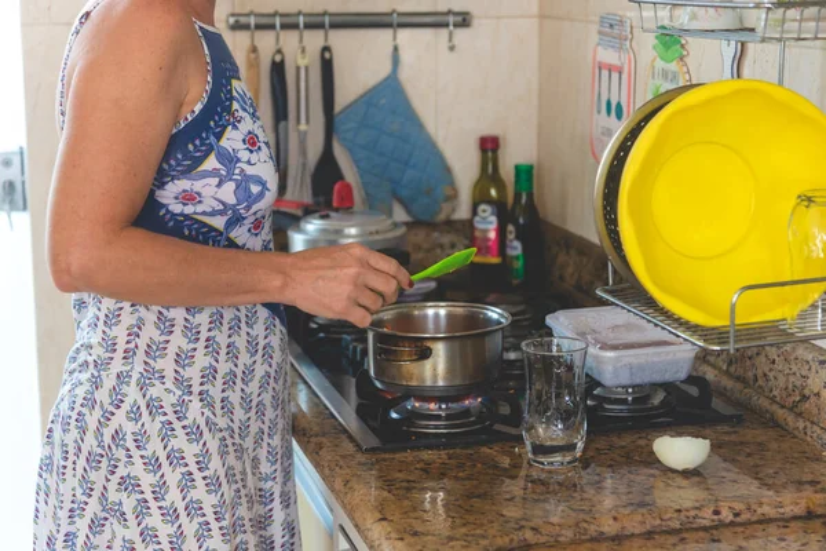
Can you estimate how wide the stainless steel pot at [435, 347] actually is in feet? Leave out the unit.
0.6
how wide would u say the dark glass bottle at [489, 219] is
Use feet. Leave out the unit.
0.2
Of the plastic food container and the hanging spatula at [328, 156], which has the smaller depth?
plastic food container
For this image, determine the depth of the stainless steel pot at [435, 347]. Use feet. Leave out the unit.
8.0
Of the container lid at [613, 329] and the dark glass bottle at [489, 219], which is a longer way from the camera?
dark glass bottle
